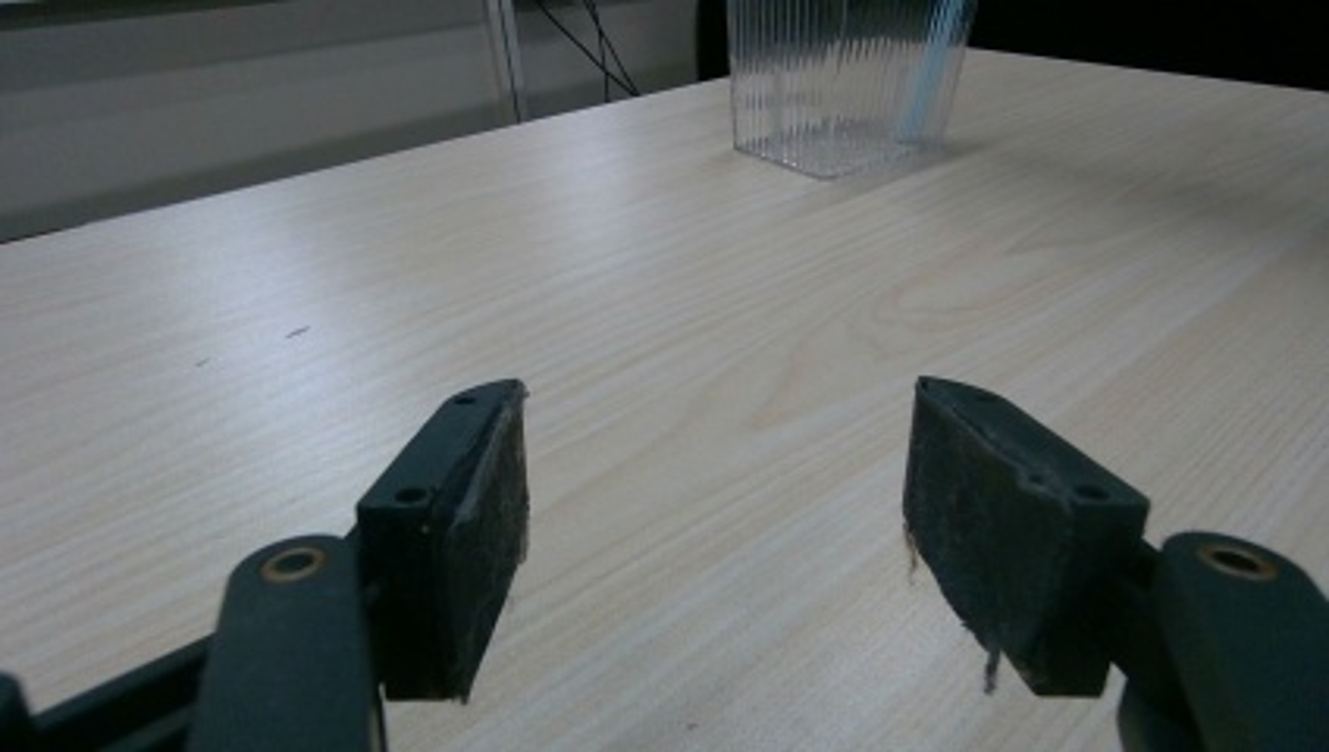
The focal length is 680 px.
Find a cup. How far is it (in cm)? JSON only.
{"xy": [841, 64], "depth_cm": 31.6}
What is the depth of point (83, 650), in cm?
14.7
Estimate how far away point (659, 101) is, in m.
0.498
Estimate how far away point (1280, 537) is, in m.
0.156
